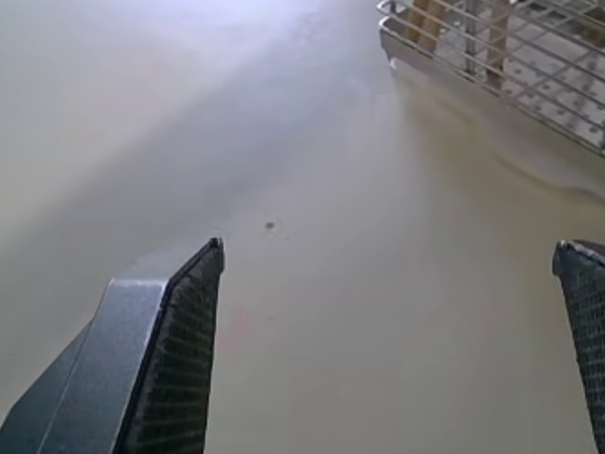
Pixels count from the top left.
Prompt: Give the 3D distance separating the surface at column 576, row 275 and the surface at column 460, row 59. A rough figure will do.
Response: 28 cm

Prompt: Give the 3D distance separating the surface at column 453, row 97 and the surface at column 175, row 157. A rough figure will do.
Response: 14 cm

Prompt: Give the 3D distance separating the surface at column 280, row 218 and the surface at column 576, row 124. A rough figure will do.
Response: 14 cm

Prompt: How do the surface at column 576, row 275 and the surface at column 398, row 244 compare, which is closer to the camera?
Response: the surface at column 576, row 275

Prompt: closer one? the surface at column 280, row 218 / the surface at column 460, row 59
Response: the surface at column 280, row 218

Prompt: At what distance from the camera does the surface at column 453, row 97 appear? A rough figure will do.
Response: 35 cm

